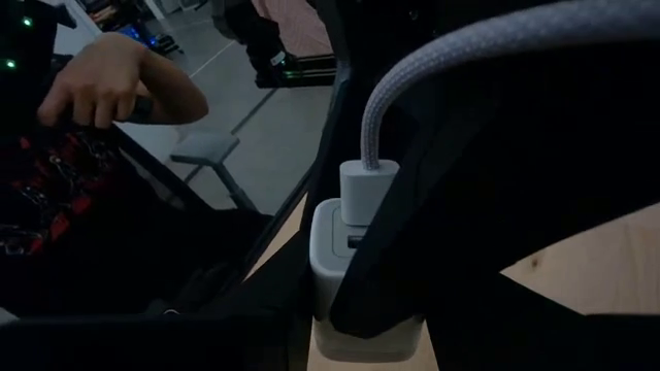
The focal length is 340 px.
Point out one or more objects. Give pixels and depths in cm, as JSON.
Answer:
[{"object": "block", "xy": [335, 258], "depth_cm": 7.8}]

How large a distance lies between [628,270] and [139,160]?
3.290ft

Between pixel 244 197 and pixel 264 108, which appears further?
pixel 264 108

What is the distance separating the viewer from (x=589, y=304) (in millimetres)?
211

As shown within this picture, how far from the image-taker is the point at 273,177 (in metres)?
1.802

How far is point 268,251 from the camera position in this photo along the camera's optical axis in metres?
0.349

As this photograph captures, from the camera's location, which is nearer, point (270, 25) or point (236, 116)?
point (270, 25)

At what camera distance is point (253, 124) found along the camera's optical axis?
232.9cm

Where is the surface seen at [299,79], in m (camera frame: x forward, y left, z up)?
(0.595, 0.060, 0.191)

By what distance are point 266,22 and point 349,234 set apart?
1.930 feet

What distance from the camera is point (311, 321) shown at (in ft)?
0.281

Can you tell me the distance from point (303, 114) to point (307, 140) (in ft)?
0.996

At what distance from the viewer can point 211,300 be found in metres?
0.315

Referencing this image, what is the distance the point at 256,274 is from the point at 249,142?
219.4 centimetres

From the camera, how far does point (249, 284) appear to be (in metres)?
0.066

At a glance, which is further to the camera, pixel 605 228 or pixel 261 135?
pixel 261 135

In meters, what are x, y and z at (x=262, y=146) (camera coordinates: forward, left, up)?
(2.073, 0.439, 0.247)

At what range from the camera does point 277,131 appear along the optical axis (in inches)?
83.88
